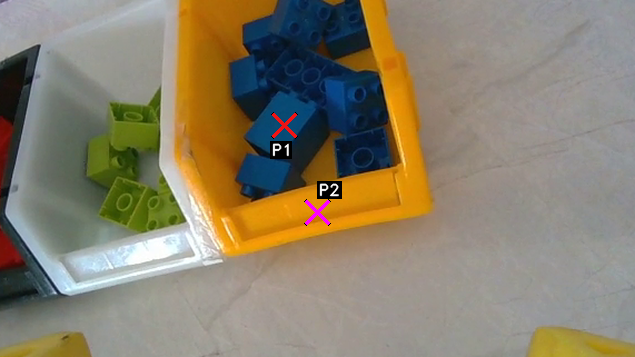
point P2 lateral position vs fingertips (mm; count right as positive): 7
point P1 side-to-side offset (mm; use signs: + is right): -12
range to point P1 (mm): 266
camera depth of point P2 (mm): 232
